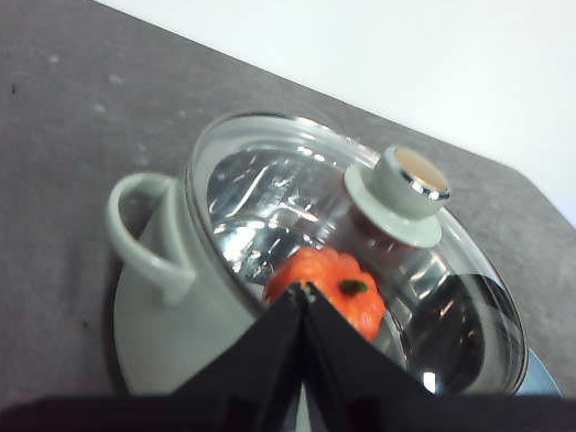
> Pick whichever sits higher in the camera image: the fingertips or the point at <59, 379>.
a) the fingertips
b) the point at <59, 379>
a
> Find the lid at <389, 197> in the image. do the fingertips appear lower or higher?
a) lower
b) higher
a
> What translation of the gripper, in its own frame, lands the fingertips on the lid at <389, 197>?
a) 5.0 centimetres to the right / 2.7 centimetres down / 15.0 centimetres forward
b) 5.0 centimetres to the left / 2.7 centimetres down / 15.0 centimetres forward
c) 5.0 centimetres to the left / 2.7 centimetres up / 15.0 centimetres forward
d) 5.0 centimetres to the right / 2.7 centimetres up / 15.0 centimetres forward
a
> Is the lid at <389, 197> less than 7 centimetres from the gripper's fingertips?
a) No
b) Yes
a
